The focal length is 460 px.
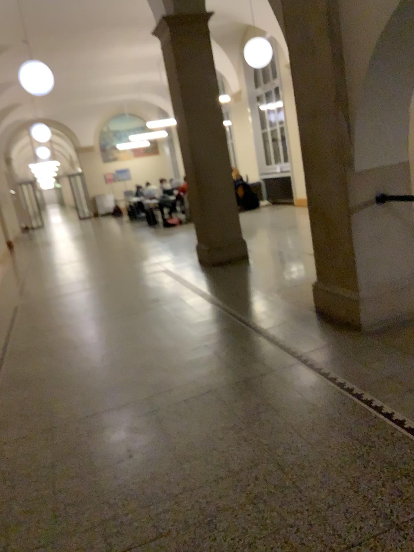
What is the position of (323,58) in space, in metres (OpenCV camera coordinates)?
(0.79, -1.43, 3.13)

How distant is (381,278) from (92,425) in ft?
7.34

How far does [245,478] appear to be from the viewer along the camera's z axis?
2059mm

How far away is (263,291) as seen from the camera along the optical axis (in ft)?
15.7

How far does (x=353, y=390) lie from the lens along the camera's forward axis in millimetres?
2602

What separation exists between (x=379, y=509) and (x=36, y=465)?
171 cm

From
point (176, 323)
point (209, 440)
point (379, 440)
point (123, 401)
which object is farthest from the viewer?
point (176, 323)

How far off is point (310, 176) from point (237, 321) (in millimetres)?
1396

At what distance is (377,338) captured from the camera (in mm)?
3252

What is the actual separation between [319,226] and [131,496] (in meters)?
2.30

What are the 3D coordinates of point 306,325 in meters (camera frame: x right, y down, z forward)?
(0.80, 0.45, 3.70)

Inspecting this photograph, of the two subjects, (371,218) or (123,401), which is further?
(371,218)

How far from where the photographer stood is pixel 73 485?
2.23 m

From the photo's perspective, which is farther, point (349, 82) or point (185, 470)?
point (349, 82)

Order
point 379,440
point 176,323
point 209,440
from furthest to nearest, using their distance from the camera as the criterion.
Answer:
1. point 176,323
2. point 209,440
3. point 379,440

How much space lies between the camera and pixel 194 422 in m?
2.59

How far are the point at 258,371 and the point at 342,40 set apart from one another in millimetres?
2215

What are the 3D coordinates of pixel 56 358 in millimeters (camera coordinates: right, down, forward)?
(-1294, 760, 3990)

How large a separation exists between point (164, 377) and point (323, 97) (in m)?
2.26

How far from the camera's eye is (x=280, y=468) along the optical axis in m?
2.08

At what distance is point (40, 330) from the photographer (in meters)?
4.81

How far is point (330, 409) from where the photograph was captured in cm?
246
